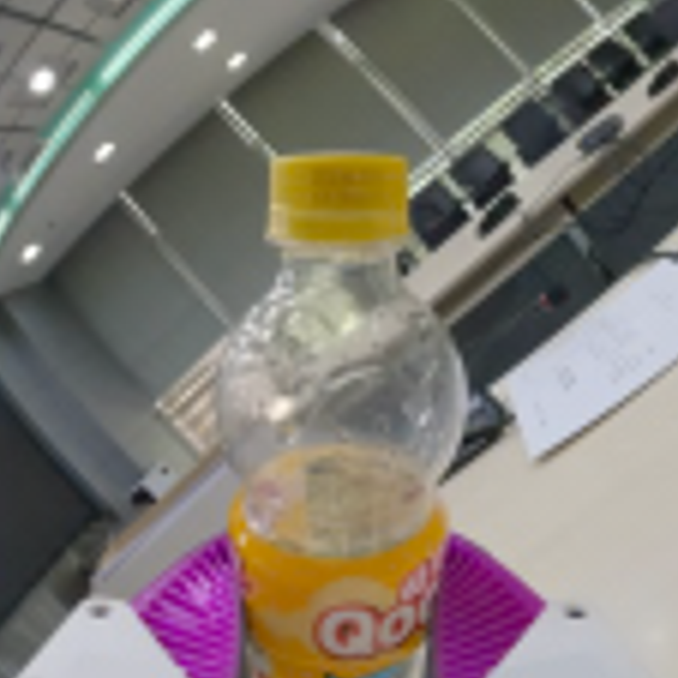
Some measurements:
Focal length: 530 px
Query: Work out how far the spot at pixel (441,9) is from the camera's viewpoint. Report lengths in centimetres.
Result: 477
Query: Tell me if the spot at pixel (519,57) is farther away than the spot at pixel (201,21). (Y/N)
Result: Y
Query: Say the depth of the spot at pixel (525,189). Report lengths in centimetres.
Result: 207
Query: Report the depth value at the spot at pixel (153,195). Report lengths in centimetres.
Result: 509
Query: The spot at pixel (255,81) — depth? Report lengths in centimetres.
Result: 491
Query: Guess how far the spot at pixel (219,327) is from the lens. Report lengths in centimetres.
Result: 533
